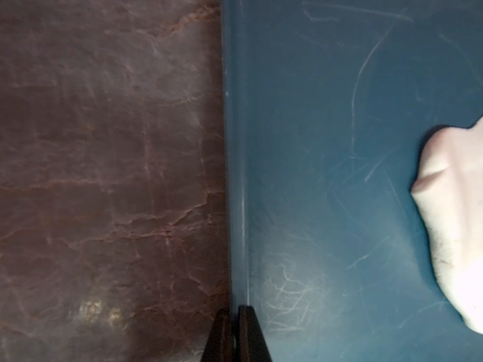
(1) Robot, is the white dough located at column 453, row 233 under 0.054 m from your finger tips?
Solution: Nope.
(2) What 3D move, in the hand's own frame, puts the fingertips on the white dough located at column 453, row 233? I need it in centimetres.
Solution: 10.1 right; 2.4 up; 2.2 forward
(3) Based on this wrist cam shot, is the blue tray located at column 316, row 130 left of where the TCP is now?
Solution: Nope.
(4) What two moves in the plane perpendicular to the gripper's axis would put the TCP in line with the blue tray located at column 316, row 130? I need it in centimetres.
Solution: 3.4 right; 6.6 up
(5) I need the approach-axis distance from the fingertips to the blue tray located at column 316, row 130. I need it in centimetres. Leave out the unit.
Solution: 3.2
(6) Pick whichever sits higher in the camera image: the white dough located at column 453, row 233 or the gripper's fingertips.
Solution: The white dough located at column 453, row 233.
